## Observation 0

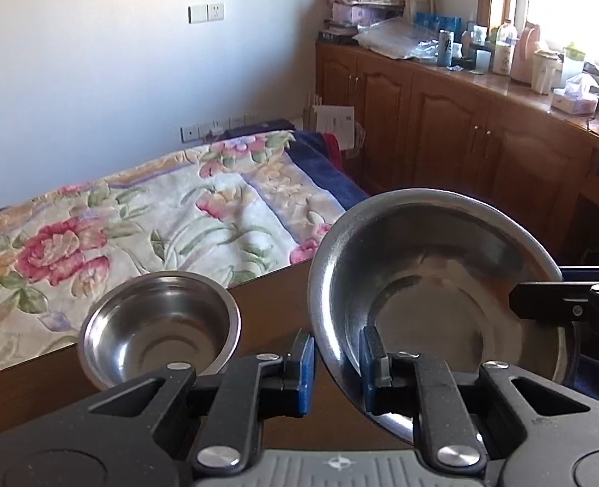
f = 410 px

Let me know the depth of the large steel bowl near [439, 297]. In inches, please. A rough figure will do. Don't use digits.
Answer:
Eight inches
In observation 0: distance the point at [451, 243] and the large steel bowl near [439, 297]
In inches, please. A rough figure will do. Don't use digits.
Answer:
One inch
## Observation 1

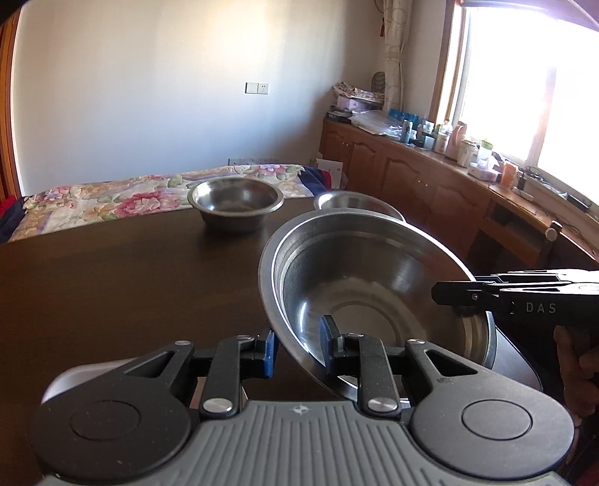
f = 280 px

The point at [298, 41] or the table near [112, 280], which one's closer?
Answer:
The table near [112, 280]
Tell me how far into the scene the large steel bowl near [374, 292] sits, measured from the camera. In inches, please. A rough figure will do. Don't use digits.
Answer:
Nine inches
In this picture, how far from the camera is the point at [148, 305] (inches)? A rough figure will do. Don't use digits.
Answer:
Nine inches
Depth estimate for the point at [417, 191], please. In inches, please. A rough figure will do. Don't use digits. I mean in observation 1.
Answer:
Fifty-four inches
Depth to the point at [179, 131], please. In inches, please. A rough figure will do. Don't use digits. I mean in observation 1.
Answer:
Sixty-six inches
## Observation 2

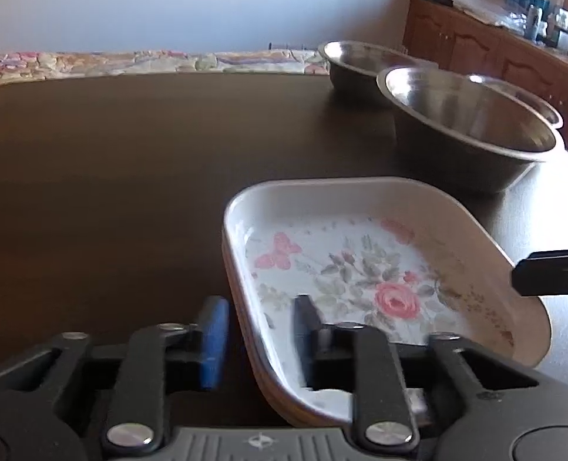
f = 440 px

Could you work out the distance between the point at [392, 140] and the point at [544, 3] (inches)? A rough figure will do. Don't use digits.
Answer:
Seventy-one inches
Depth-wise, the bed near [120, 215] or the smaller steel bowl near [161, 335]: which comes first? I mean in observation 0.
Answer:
The smaller steel bowl
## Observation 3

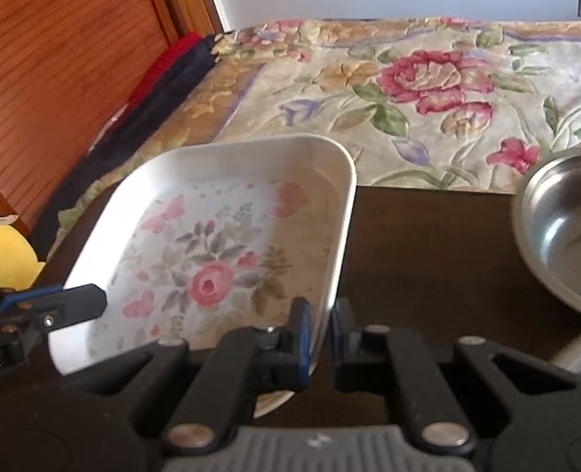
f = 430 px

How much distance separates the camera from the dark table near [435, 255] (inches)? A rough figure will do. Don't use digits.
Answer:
Ten inches
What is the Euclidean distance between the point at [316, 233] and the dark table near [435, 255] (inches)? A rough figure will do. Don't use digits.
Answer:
Four inches
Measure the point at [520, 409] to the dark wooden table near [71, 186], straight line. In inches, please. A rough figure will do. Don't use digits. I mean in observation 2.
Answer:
Eleven inches
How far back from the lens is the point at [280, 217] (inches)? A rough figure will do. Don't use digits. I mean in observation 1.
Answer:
Sixteen inches
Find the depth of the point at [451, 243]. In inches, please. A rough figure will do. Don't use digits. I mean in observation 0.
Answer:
Eight inches
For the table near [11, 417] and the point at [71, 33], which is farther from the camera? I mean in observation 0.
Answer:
The point at [71, 33]
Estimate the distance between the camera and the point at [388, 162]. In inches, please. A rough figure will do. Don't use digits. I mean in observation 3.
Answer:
Twenty-nine inches
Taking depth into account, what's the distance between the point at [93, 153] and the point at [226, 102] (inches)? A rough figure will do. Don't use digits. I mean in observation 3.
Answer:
Thirteen inches
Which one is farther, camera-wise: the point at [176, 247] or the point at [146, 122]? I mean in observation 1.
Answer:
The point at [146, 122]
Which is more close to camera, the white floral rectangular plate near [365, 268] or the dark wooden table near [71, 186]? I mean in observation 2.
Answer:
The white floral rectangular plate
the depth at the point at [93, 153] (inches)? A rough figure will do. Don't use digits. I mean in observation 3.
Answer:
Thirty-five inches
